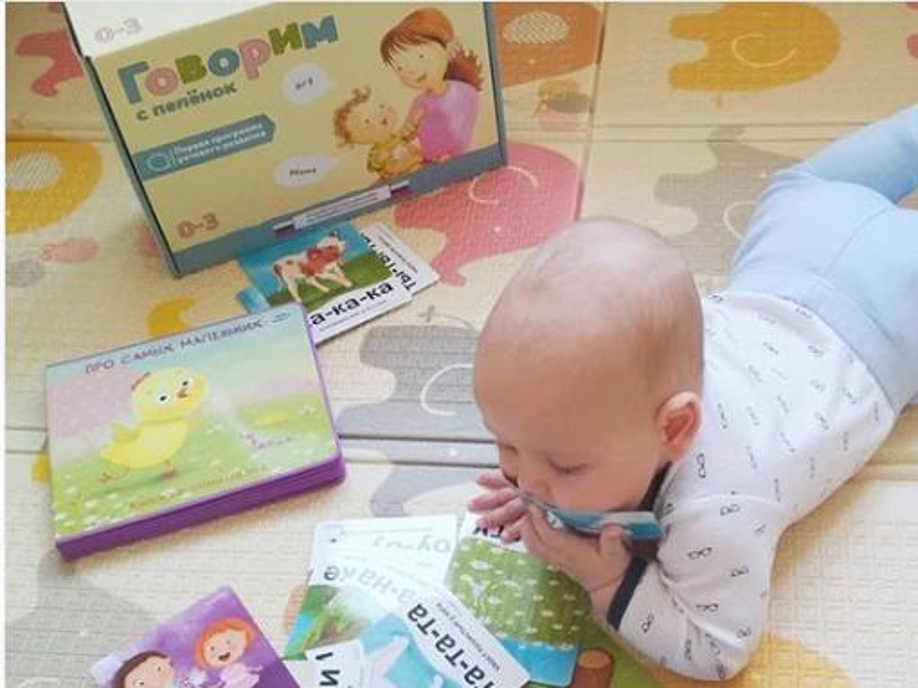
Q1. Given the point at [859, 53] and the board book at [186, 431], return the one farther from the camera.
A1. the point at [859, 53]

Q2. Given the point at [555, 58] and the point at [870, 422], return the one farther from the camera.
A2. the point at [555, 58]

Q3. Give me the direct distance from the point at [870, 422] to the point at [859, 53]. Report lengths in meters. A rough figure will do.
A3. ~0.5 m

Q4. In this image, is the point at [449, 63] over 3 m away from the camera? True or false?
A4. false

